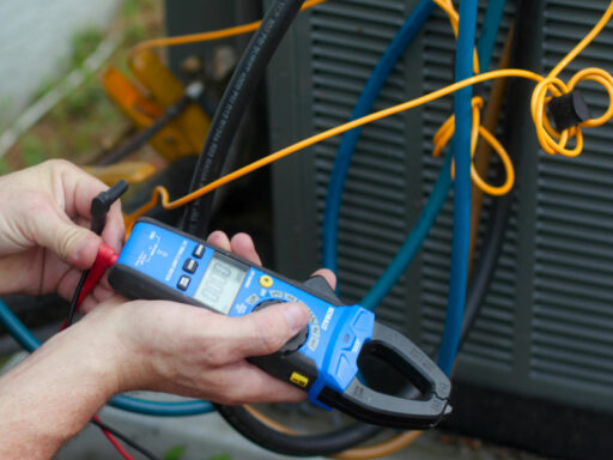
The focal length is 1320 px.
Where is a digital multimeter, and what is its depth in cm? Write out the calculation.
Position in the image: (308, 350)
Opposite edges: (128, 240), (449, 410)
Span in the image = √((449 − 128)² + (410 − 240)²) = 363 px
Actual span ≈ 21.3 cm
Depth = focal length × actual span ÷ span in the image = 1320 × 21.3 ÷ 363 = 77.5 cm
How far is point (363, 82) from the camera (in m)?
0.892
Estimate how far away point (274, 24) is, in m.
0.786
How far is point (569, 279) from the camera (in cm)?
89.1
